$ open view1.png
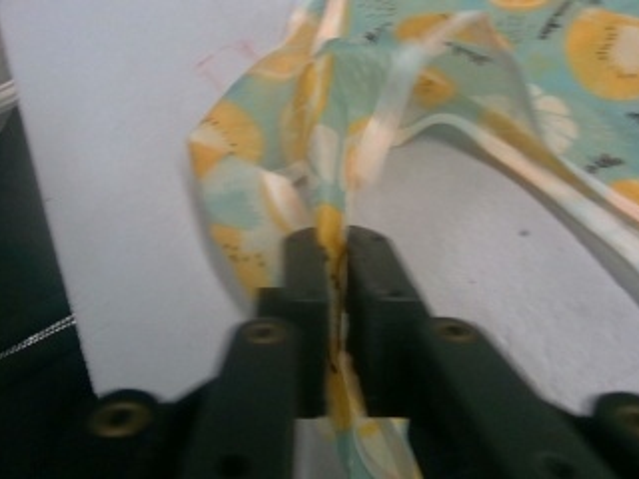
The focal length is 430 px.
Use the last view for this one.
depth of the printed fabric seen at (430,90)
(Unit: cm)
16.2 centimetres

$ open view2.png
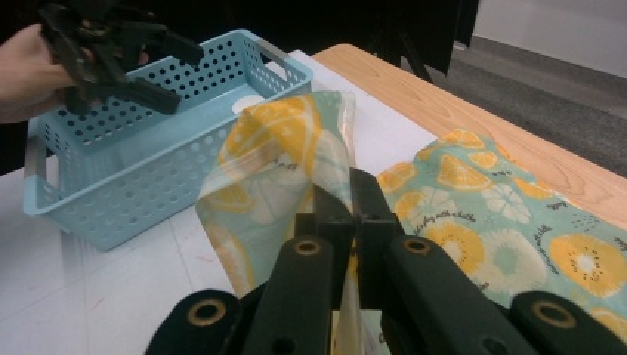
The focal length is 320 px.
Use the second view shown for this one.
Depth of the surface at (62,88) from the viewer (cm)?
30.3 centimetres

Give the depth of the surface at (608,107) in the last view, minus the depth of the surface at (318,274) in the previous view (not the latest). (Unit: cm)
114.6 centimetres

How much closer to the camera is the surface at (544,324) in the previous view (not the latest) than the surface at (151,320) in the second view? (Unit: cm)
13.1 centimetres

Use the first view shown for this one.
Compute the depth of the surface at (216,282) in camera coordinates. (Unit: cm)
15.5 centimetres

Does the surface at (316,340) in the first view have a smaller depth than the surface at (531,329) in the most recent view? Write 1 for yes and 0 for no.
0

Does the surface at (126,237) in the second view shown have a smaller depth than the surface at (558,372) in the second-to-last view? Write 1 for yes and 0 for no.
0

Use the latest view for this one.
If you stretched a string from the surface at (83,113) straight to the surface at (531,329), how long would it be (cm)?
40.7 centimetres

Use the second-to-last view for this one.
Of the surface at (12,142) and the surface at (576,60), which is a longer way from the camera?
The surface at (12,142)

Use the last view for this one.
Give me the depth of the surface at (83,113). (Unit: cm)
33.6 centimetres

